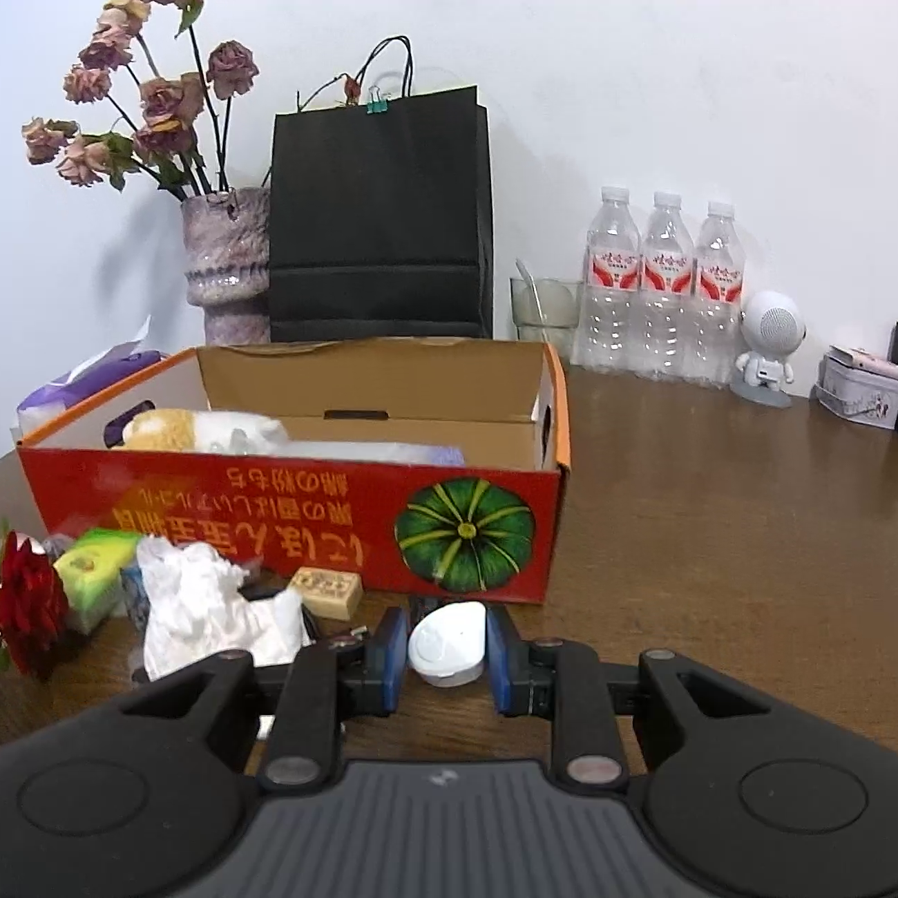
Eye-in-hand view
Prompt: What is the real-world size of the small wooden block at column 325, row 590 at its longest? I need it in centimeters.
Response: 3.4 cm, roughly.

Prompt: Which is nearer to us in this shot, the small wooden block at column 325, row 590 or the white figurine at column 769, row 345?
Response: I'd say the small wooden block.

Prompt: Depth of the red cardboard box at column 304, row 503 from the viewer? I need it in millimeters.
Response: 222 mm.

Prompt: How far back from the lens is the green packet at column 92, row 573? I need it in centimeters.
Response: Approximately 21.6 cm.

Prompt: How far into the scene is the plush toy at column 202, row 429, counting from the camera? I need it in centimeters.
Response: 30.6 cm from the camera.

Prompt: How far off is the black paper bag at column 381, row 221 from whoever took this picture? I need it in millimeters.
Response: 494 mm or so.

